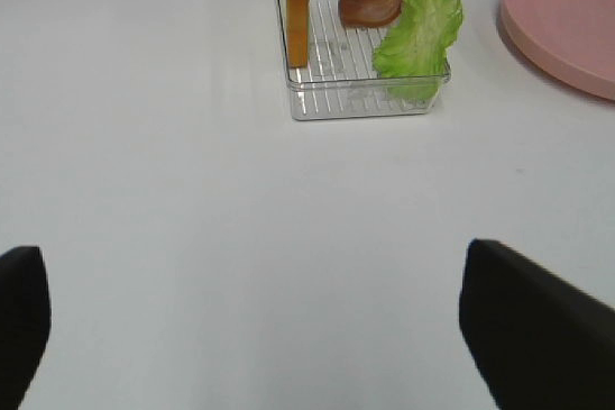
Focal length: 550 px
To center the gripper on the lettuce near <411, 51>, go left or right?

Going by the photo, right.

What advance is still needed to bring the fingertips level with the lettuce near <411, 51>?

I'd say 40.3 cm.

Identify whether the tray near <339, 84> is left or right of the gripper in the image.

Right, judging by the image.

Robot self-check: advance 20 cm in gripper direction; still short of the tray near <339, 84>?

yes

